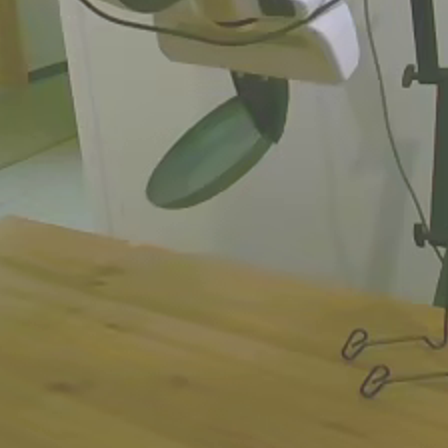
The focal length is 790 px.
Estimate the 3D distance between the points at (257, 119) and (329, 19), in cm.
16.4
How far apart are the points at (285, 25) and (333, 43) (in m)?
0.04
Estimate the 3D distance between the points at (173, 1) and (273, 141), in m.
0.25
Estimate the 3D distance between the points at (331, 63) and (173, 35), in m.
0.17
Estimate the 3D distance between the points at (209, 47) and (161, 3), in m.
0.16
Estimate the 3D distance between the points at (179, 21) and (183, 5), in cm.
2.4
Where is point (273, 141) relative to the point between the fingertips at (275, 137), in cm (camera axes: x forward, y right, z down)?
-1.1, -0.4, 0.4
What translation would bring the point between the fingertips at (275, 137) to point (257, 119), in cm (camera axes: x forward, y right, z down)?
-2.0, -2.2, -1.8
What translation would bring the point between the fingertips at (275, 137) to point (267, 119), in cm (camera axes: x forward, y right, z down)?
-2.9, -1.3, -1.8
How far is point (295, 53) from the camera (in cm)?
68.7
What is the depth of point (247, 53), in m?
0.72
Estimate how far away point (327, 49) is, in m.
0.66
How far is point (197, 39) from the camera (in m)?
0.75
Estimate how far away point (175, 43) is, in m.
0.77
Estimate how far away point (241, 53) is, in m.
0.73
